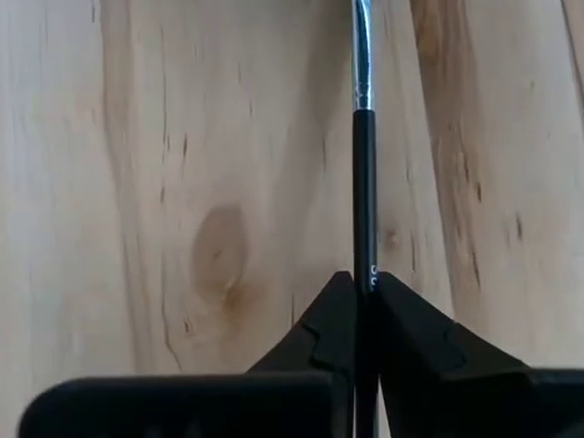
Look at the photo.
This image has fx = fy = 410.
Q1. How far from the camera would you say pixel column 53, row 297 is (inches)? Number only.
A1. 5.0

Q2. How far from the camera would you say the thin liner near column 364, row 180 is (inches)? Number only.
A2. 4.1

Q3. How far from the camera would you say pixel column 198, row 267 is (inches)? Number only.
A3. 4.8

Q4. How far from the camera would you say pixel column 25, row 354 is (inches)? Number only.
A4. 5.0

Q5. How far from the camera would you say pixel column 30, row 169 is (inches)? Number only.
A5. 5.2

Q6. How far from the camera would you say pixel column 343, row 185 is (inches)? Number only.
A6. 4.6

